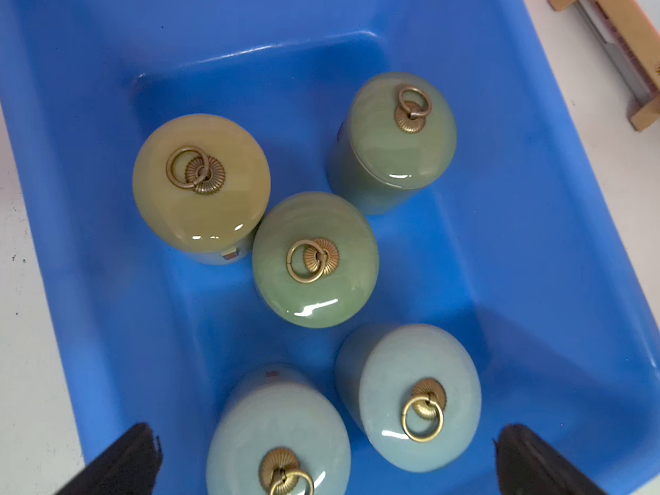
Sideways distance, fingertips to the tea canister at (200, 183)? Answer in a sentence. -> The side-to-side move that centers the gripper on the tea canister at (200, 183) is 7.1 cm to the left.
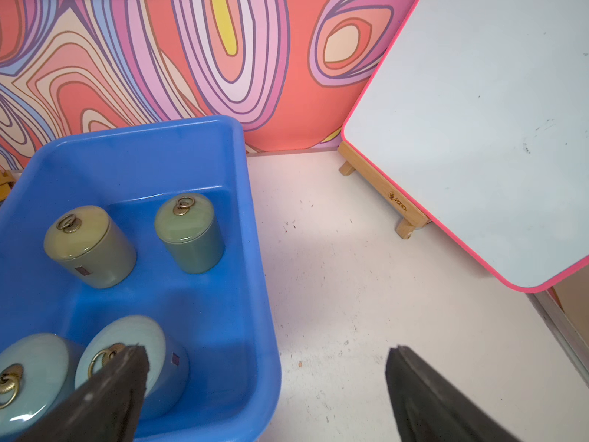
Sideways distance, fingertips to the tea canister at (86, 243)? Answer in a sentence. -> The side-to-side move that centers the gripper on the tea canister at (86, 243) is 23.7 cm to the left.
